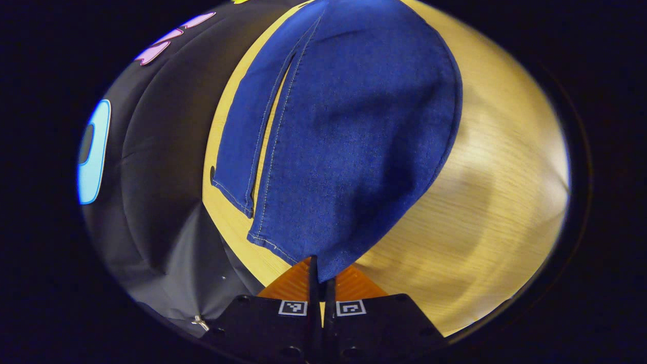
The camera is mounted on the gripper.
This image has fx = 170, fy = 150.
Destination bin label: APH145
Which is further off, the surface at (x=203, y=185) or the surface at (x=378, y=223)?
the surface at (x=203, y=185)

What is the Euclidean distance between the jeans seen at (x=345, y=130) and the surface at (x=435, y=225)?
10.6 cm

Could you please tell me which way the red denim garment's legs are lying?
The denim is blue, not red.

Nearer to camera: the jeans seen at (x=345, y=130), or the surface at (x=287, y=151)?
the jeans seen at (x=345, y=130)

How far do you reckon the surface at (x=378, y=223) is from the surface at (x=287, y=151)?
11.7 cm

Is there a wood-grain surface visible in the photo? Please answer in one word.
Yes

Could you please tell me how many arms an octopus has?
Eight arms

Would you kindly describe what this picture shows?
A wide-angle view shows a black gripper with orange parts at a piece of blue denim clothing on a light wooden surface, with a dark fabric item to the left.

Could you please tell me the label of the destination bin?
APH145

